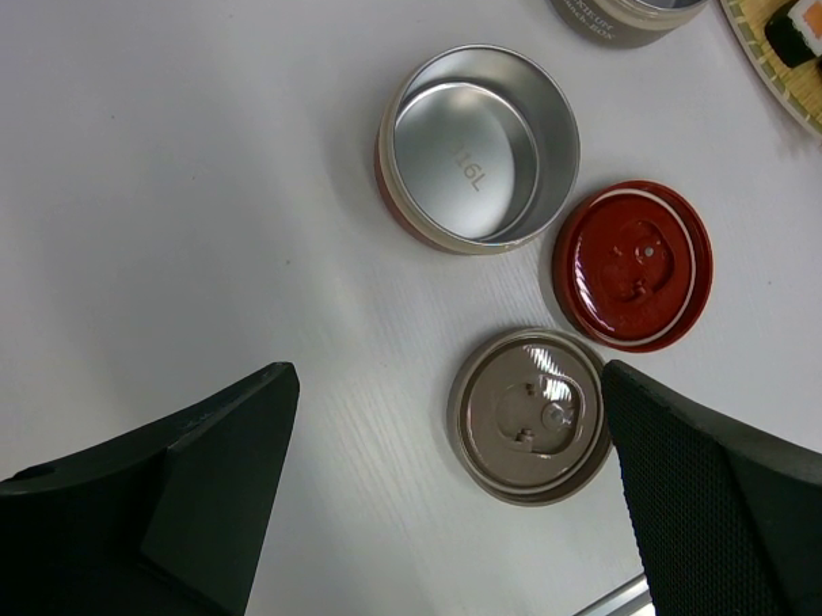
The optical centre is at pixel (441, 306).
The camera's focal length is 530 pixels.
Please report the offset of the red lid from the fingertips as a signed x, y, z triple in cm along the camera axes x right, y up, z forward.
(13.2, 4.6, 21.9)

